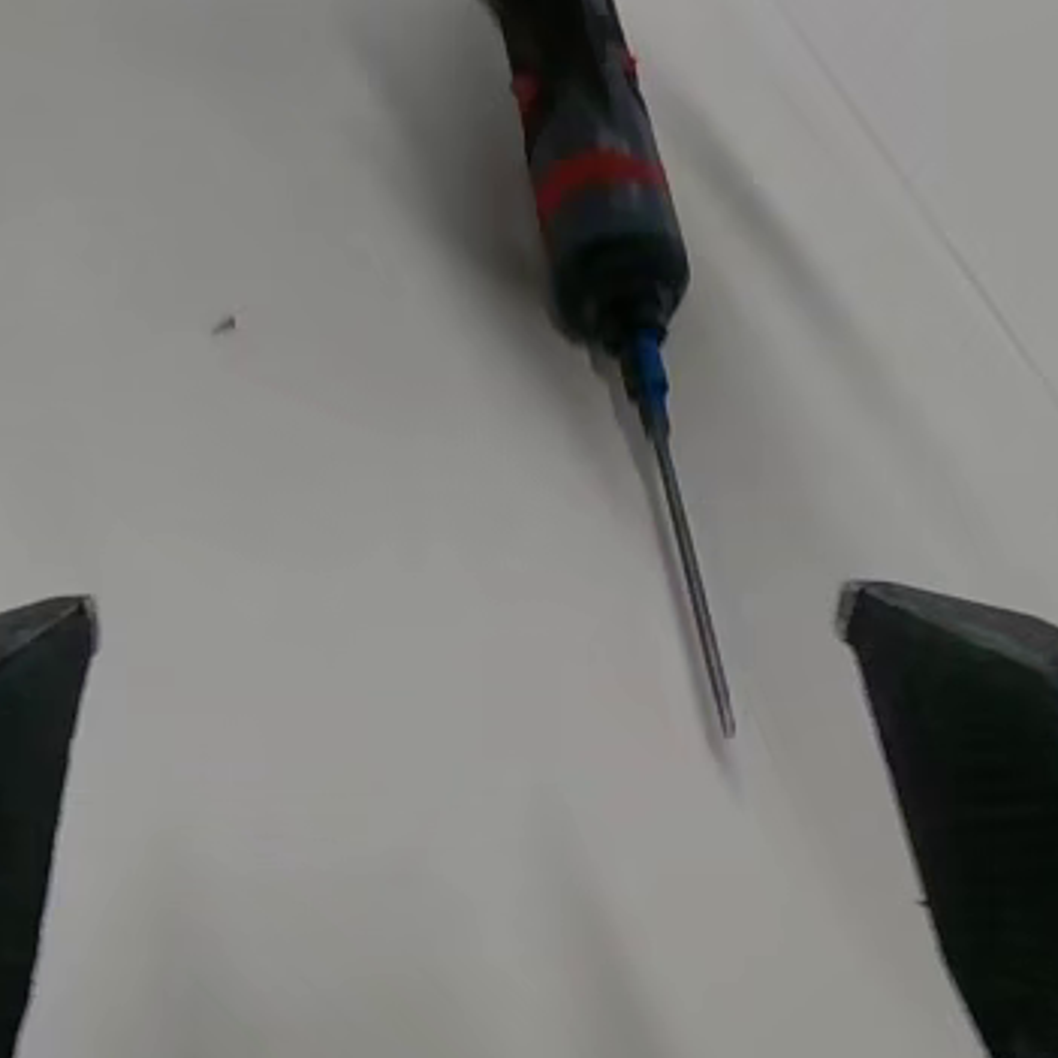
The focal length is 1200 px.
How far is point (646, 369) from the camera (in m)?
0.289
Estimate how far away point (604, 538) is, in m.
0.286
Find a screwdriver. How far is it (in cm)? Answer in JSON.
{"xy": [640, 266], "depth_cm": 28.0}
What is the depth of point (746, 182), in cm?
36.4
